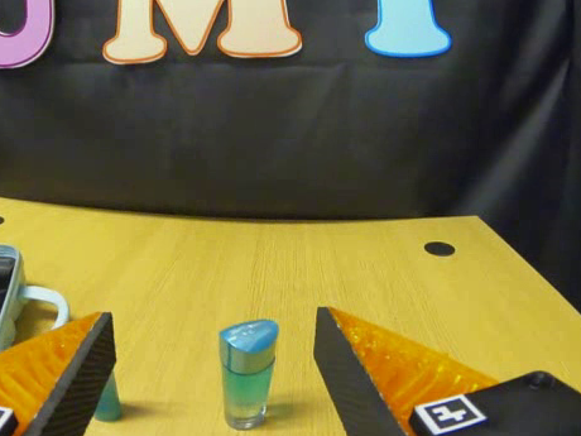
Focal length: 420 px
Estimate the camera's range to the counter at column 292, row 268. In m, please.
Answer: 0.651 m.
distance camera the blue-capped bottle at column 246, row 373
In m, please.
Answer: 0.299 m.
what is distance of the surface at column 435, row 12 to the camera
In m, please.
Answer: 0.666 m.
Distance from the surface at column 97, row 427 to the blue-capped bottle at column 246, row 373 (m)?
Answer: 0.183 m.
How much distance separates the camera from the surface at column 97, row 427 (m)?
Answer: 0.322 m.
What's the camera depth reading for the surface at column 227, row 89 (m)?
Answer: 0.691 m.
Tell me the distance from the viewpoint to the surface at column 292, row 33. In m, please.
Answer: 0.664 m.
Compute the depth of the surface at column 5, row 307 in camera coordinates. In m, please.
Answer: 0.363 m.
